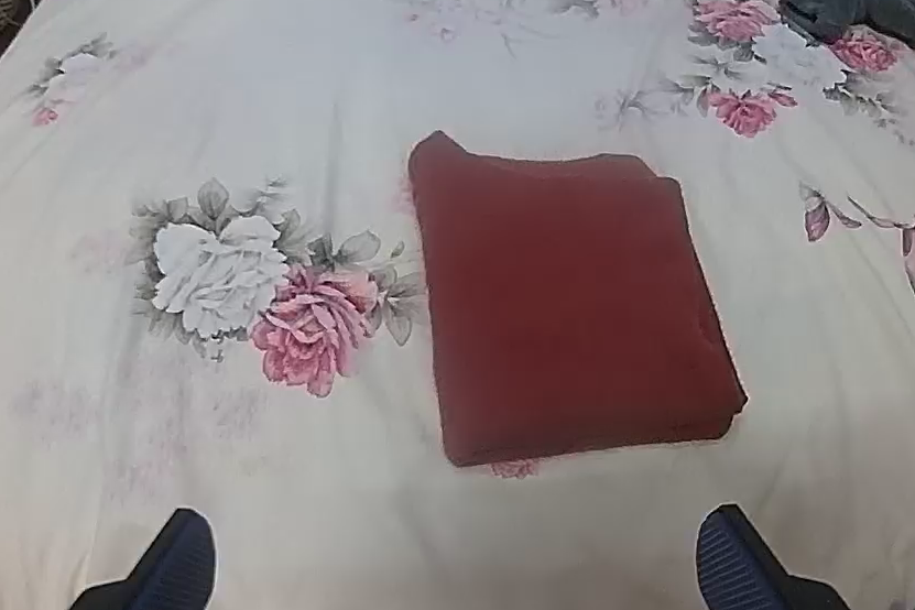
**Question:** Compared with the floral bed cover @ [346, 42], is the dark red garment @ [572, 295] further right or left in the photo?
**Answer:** right

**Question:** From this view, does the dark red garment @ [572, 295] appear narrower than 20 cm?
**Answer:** No

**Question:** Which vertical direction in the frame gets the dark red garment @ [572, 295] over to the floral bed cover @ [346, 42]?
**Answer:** up

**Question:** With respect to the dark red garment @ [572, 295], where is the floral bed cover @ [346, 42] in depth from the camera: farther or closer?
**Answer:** farther

